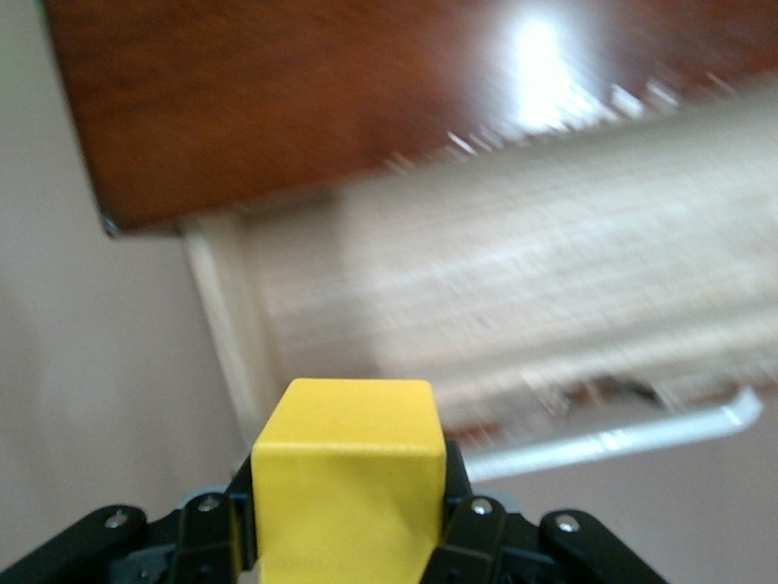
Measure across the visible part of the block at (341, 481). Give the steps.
True size ~ 4.8 cm
Opposite edges: (254, 481), (444, 481)
Size in the image = 444 - 254 = 190 px
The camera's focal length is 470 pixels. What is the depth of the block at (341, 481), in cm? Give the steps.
Distance = focal length * true size / size in the image = 470 * 4.8 / 190 = 11.9 cm
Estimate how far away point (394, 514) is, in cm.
11.9
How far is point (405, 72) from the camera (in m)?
0.16
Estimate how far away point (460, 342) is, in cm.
26.0
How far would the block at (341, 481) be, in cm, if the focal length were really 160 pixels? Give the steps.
Distance = focal length * true size / size in the image = 160 * 4.8 / 190 = 4.0 cm
